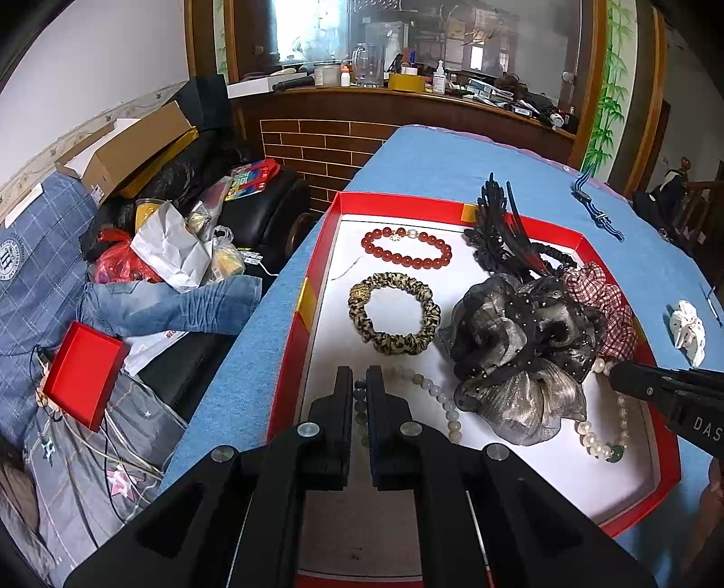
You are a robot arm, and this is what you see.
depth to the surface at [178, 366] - 52.2 centimeters
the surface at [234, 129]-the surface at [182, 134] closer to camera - The surface at [182, 134]
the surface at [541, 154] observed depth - 61.4 centimeters
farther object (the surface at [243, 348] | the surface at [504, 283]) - The surface at [243, 348]
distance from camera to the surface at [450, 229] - 23.6 centimeters
